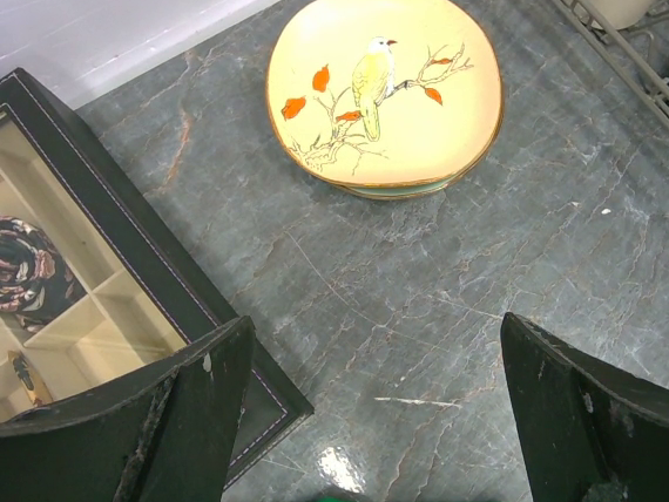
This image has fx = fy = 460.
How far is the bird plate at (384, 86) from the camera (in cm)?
38.6
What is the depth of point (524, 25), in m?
0.446
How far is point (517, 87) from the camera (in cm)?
43.0
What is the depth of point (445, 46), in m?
0.411
